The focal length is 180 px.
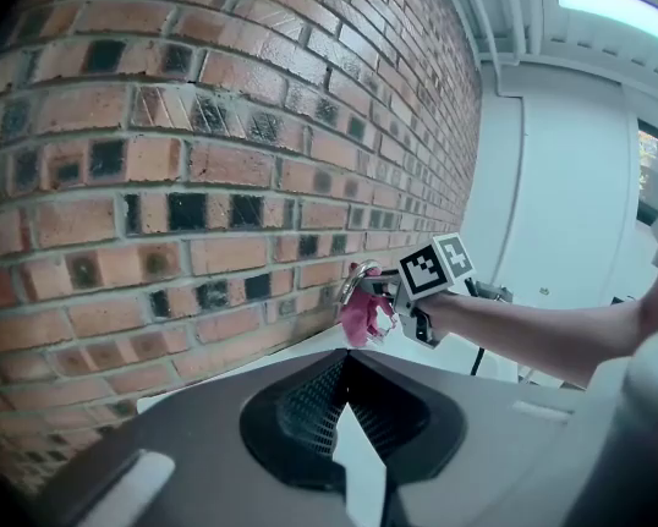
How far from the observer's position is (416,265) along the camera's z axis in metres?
0.222

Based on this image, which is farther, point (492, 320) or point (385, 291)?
point (385, 291)

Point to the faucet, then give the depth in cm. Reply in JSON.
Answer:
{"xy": [361, 276], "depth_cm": 33.2}

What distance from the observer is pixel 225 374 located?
0.966 ft

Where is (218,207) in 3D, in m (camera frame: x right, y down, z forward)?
(-0.143, -0.072, 0.216)

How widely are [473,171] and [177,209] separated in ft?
5.547

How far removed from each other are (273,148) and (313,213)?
125 mm

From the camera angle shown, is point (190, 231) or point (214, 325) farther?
point (214, 325)

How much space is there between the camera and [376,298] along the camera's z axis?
1.067 feet

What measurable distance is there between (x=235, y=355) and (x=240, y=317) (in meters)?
0.083

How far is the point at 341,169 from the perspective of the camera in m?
0.325

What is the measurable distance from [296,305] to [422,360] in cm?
38.6

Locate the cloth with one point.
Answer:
(366, 316)

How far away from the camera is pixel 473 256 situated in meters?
1.193

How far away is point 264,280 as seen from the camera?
301 mm

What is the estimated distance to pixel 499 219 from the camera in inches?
40.08

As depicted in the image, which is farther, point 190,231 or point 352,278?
point 352,278

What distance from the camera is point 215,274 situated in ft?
0.795

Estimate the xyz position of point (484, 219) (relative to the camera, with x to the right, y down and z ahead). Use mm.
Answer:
(1168, -339, 1101)
